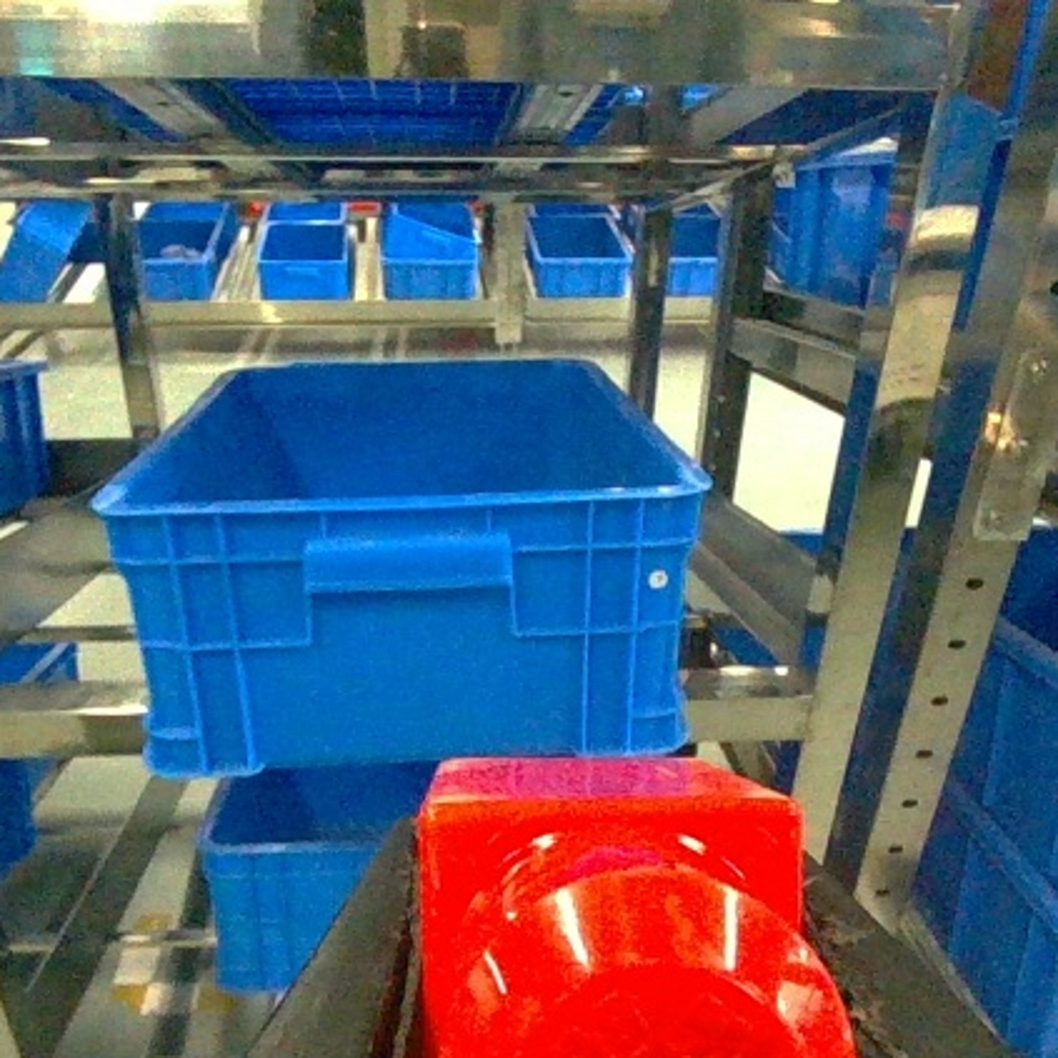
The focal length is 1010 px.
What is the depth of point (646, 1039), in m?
0.062
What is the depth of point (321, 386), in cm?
86.9
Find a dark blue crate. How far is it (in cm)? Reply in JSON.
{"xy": [368, 586], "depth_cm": 50.9}
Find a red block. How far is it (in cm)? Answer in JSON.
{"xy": [641, 1024], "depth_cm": 6.2}
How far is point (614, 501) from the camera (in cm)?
51.3
